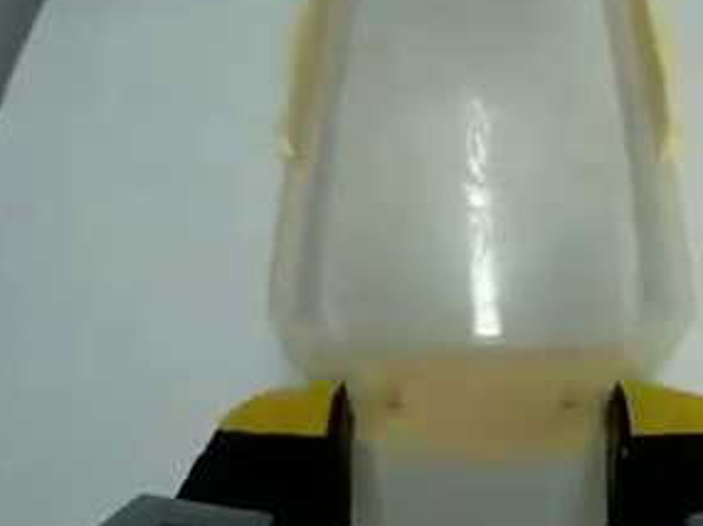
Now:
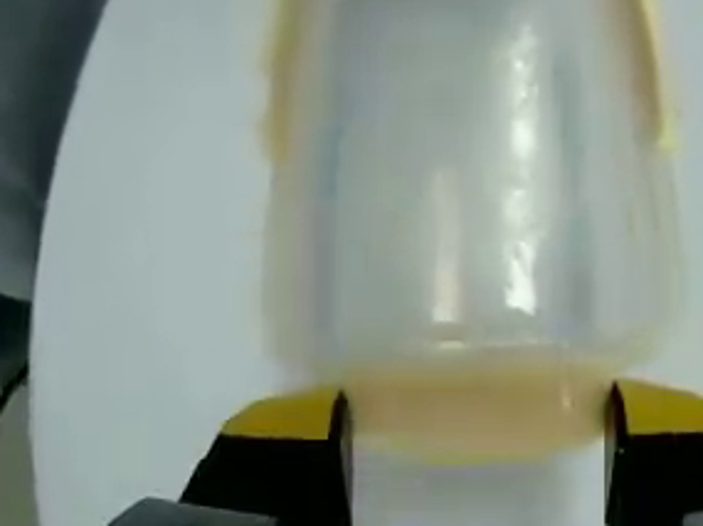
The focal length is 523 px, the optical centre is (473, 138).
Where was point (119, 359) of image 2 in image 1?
out of view
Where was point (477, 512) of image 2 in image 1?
out of view
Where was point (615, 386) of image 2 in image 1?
on the gripper
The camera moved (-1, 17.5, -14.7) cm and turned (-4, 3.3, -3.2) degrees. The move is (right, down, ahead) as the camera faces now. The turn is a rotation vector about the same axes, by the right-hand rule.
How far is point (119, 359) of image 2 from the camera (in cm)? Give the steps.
In image 1: out of view, so can't triangulate
Depth by eye ≈ 17.2 cm
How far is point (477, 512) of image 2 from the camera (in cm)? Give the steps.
In image 1: out of view, so can't triangulate
Depth by eye ≈ 16.4 cm
